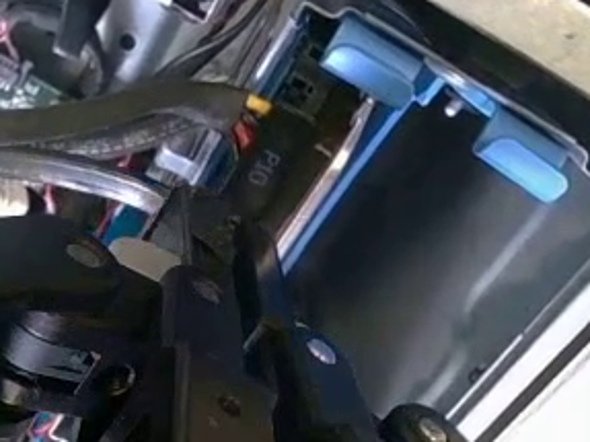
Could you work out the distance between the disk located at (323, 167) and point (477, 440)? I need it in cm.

Best guess: 6.1 cm.

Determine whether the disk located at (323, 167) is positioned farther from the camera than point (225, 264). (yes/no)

Yes.

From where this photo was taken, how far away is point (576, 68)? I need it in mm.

The depth is 131 mm.

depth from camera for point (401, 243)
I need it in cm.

Looks like 24.3 cm.

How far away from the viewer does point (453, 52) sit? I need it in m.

Maybe 0.145 m.

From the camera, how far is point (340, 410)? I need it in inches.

The camera is 4.3 in from point (340, 410).

